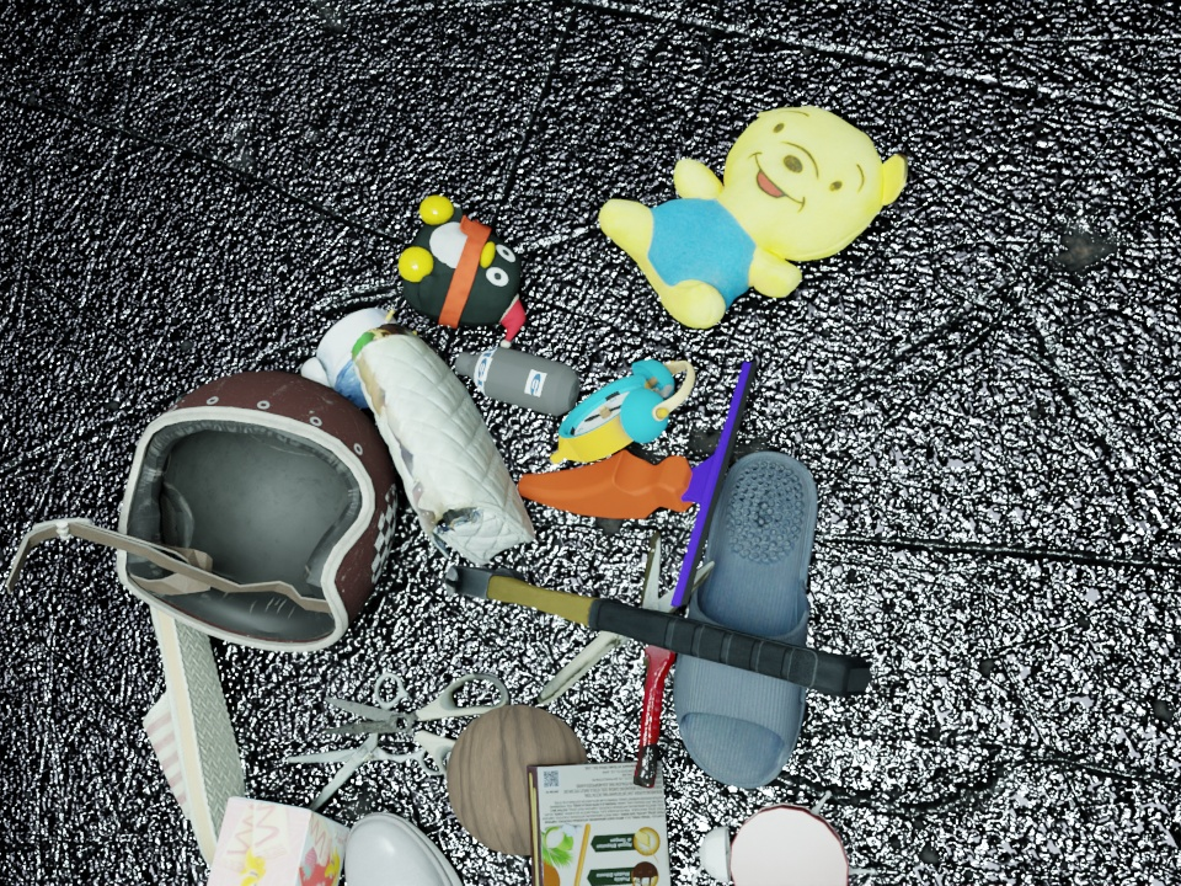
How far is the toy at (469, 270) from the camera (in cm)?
99.6
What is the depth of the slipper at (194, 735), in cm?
99.2
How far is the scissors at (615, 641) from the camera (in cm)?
89.0
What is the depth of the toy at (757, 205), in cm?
92.8
